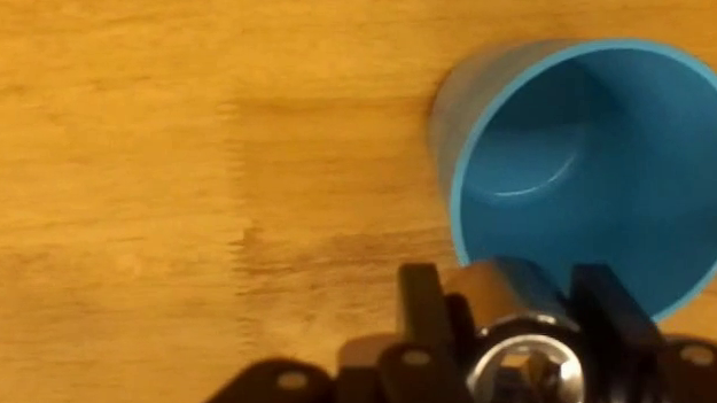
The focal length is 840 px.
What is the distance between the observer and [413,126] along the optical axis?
0.28 metres

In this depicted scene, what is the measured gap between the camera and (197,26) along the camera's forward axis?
0.26 m

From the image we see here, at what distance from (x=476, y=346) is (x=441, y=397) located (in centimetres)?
3.2

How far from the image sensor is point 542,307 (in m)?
0.15

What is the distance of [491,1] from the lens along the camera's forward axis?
269mm

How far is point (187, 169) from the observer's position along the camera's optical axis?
275 millimetres

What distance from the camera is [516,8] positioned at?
0.887ft

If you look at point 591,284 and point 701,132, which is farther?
point 701,132

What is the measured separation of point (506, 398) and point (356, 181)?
142mm

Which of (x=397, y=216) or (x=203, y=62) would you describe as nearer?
(x=203, y=62)

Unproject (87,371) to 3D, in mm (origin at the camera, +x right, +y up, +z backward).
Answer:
(-95, -60, -294)

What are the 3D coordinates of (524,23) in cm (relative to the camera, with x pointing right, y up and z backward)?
(5.4, 5.7, -27.2)

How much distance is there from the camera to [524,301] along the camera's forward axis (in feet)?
0.50

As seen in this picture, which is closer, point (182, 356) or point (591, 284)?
point (591, 284)

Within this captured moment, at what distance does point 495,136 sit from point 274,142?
7.3cm

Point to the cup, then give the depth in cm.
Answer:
(640,169), 25.3 cm

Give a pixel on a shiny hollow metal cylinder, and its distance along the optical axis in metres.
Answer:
(513,300), 0.154 metres

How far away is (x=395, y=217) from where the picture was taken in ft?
0.95

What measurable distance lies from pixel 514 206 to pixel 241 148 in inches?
3.66
